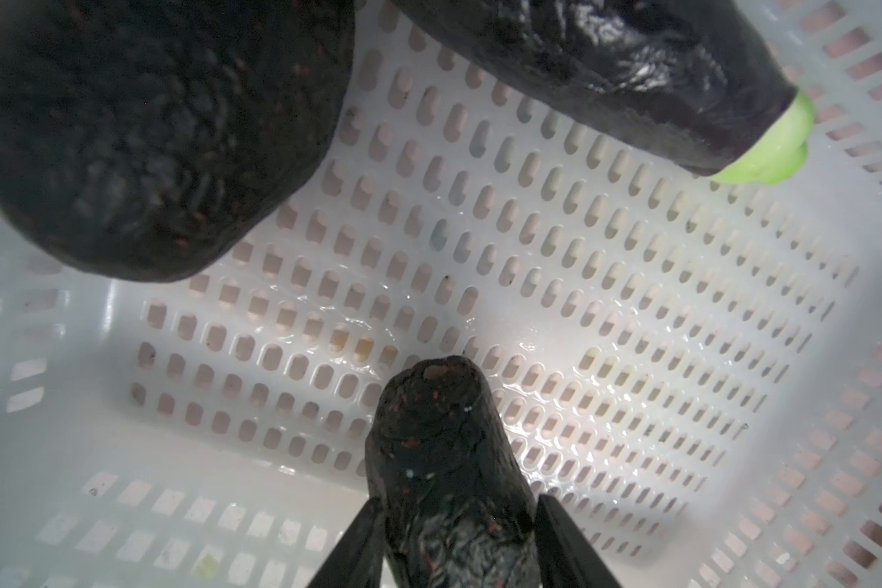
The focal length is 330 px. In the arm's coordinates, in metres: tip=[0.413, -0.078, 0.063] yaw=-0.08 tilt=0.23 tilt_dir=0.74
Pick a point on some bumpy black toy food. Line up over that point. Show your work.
Bumpy black toy food: pixel (433, 422)
Where the gripper would land: (455, 512)
Error right in the picture ~ -0.005 m
Error up in the picture ~ 0.022 m
Picture right, in the arm's axes = (cos(yaw), sin(yaw)) = (cos(-0.08), sin(-0.08)) = (0.997, -0.080)
Picture up, in the arm's axes = (-sin(yaw), cos(yaw)) = (0.080, 0.997)
Move = error right * picture right + error up * picture up = -0.005 * (0.997, -0.080) + 0.022 * (0.080, 0.997) = (-0.003, 0.022) m
Goal = tip + move = (0.413, -0.078) + (-0.003, 0.022) = (0.410, -0.056) m
Length of the move = sqrt((-0.003)**2 + 0.022**2) = 0.022 m
Lined up before moving (within 0.02 m)? 0.022 >= 0.02, so no
